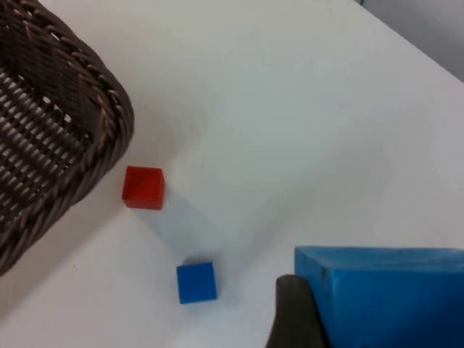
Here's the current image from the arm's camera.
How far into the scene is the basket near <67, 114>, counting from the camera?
In camera coordinates, the basket near <67, 114> has a depth of 39.7 centimeters.
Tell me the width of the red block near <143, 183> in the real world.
For the red block near <143, 183>, the width is 3.2 centimeters.
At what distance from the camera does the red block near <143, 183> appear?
The red block near <143, 183> lies at roughly 36.5 centimeters from the camera.
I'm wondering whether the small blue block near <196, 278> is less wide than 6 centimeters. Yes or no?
Yes.
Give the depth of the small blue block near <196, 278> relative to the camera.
In camera coordinates, the small blue block near <196, 278> has a depth of 34.0 centimeters.
